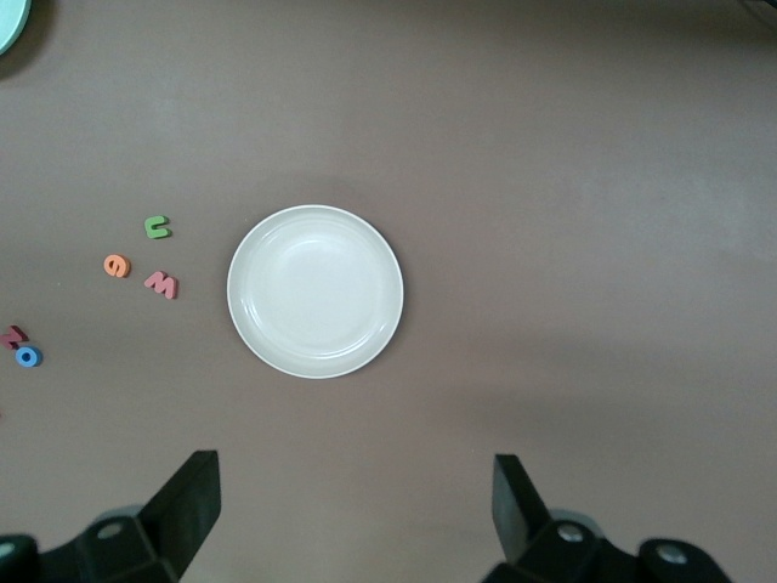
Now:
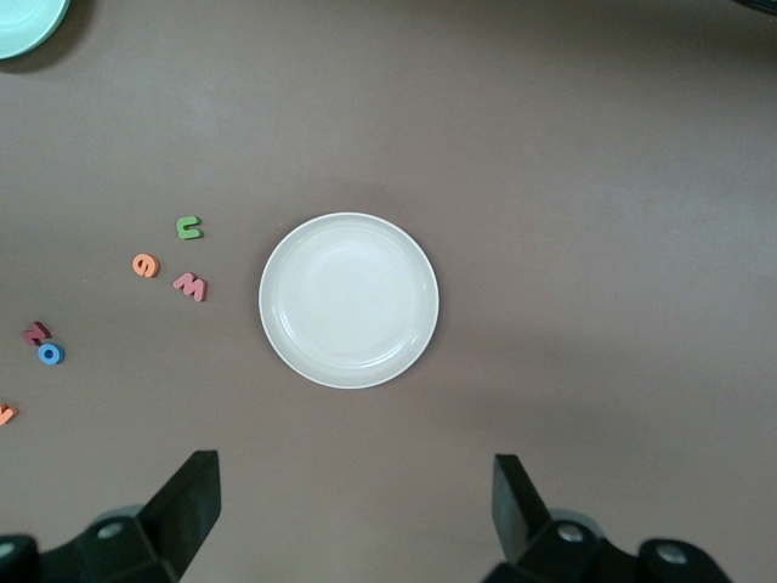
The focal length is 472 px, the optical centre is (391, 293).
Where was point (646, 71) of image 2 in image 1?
[596, 53]
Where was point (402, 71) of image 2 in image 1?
[357, 64]
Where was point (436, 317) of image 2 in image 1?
[402, 305]
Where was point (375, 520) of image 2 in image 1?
[355, 508]
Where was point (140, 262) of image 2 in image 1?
[111, 263]
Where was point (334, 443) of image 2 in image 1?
[310, 434]
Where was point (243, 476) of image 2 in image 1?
[222, 470]
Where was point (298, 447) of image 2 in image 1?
[274, 439]
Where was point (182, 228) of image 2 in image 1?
[151, 228]
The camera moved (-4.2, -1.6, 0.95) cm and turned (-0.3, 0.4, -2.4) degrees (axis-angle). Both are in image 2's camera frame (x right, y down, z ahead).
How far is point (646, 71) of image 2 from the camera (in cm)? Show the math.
Match in image 1: (596, 53)
Lens distortion: small
Without the rotation = (596, 53) rotated by (0.3, -0.4, 2.4) degrees = (603, 59)
Shift in x = 603 - 646 = -43 px
Pixels from centre = 603 - 391 = 212 px
Depth = (focal length * move right - pixels from centre * move ahead) / shift = (472 * (-4.2) - 212 * 0.95) / (-43) = (-1982.4 - 201.4) / (-43) = -2183.8 / (-43) = 50.8 cm
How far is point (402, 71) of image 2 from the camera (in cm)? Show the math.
Match in image 1: (357, 64)
Lens distortion: small
Without the rotation = (357, 64) rotated by (0.3, -0.4, 2.4) degrees = (363, 60)
Shift in x = 363 - 402 = -39 px
Pixels from centre = 363 - 391 = -28 px
Depth = (focal length * move right - pixels from centre * move ahead) / shift = (472 * (-4.2) - (-28) * 0.95) / (-39) = (-1982.4 - (-26.6)) / (-39) = -1955.8 / (-39) = 50.1 cm
